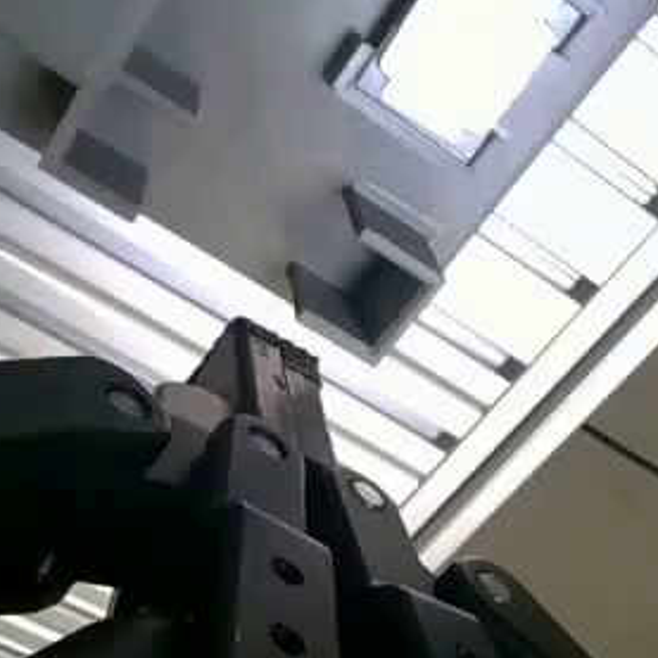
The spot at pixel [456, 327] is zero centimetres above the table.
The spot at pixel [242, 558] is twenty-four centimetres above the table.
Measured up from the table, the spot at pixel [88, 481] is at twenty-three centimetres.
